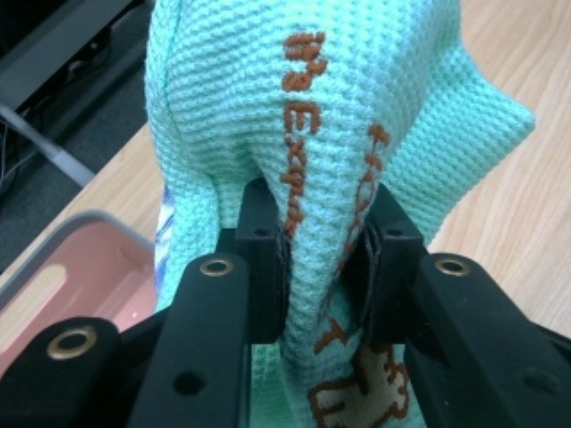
distant one of the surface at (113, 193), the surface at (179, 316): surface at (113, 193)
the surface at (115, 50) or the surface at (320, 107) farther away: surface at (115, 50)
depth to the surface at (395, 209) (mm): 90
